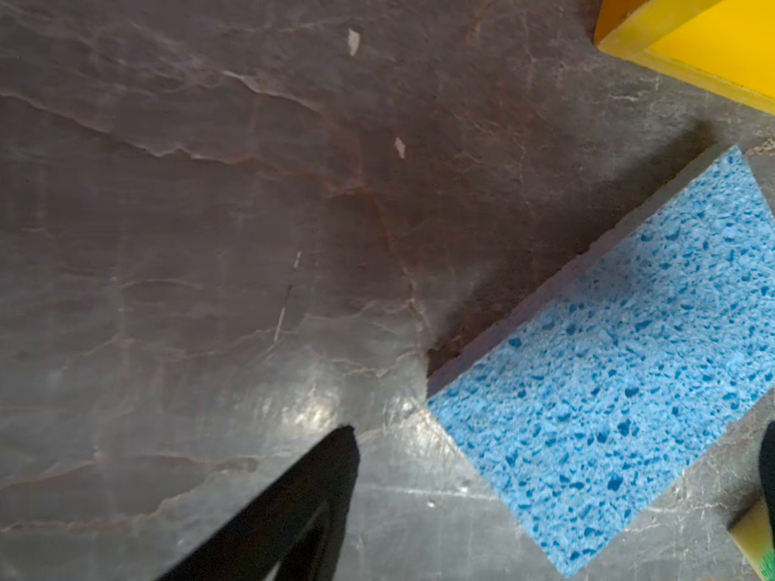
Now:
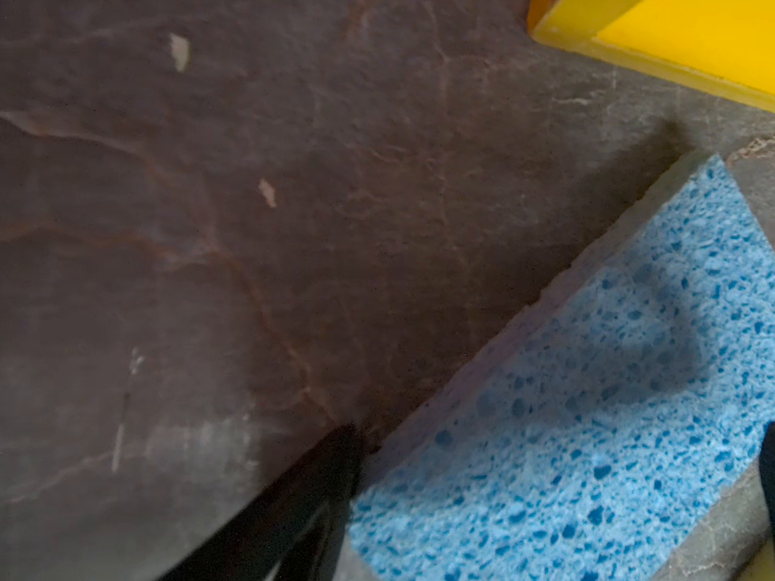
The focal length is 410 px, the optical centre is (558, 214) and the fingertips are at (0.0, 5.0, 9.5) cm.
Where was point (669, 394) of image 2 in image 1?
[688, 335]
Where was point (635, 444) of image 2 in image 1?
[658, 372]
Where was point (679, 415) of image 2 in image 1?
[695, 354]
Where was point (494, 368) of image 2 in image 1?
[555, 294]
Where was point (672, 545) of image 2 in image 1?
[684, 465]
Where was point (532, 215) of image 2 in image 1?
[587, 183]
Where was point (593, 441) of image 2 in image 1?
[626, 364]
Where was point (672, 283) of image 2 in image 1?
[695, 244]
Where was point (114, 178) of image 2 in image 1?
[301, 127]
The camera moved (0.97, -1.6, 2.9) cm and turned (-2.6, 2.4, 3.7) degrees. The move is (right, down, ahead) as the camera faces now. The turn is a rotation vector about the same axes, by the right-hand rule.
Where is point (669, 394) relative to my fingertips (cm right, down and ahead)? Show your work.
In image 1: (688, 335)
Lens distortion: small
With the camera's turn undone = (688, 335) rotated by (2.6, -2.4, -3.7) degrees = (675, 306)
Shift in y = 306 − 394 = -88 px
Pixels from centre = 306 − 214 = 92 px
Depth = (focal length × move down − pixels from centre × move ahead) / shift = (410 × (-1.6) − 92 × 2.9) / (-88) = (-656 − 266.8) / (-88) = -922.8 / (-88) = 10.5 cm
Right of the camera ≈ 2.8 cm
Down from the camera ≈ 4.3 cm
From the fingertips = (right, down, depth) − fingertips = (2.8, 4.3, 10.5) − (0.0, 5.0, 9.5) = (2.8, -0.7, 1.0) cm
Between the fingers? maybe
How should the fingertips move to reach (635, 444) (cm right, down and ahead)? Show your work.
In image 1: (658, 372)
Lens distortion: small
With the camera's turn undone = (658, 372) rotated by (2.6, -2.4, -3.7) degrees = (648, 344)
Shift in y = 344 − 444 = -100 px
Pixels from centre = 344 − 214 = 130 px
Depth = (focal length × move down − pixels from centre × move ahead) / shift = (410 × (-1.6) − 130 × 2.9) / (-100) = (-656 − 377) / (-100) = -1033 / (-100) = 10.3 cm
Right of the camera ≈ 1.9 cm
Down from the camera ≈ 5.4 cm
From the fingertips = (right, down, depth) − fingertips = (1.9, 5.4, 10.3) − (0.0, 5.0, 9.5) = (1.9, 0.4, 0.8) cm
Between the fingers? maybe
